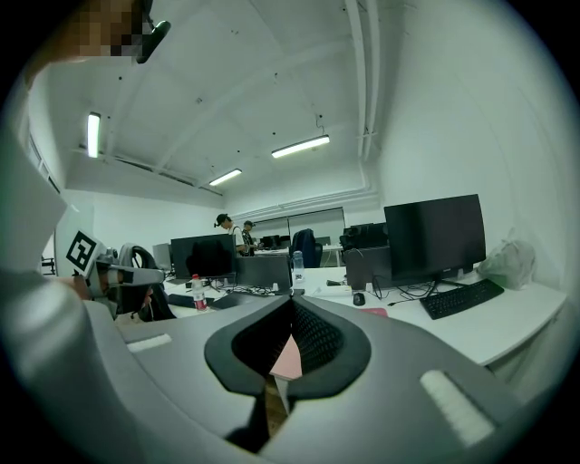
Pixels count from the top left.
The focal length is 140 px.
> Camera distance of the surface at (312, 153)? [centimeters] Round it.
340 centimetres
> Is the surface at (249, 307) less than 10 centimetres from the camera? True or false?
true
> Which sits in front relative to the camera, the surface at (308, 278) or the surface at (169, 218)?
the surface at (308, 278)
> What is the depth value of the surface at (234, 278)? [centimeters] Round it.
108 centimetres
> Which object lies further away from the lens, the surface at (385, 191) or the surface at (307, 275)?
the surface at (385, 191)
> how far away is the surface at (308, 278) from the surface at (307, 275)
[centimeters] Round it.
7 centimetres
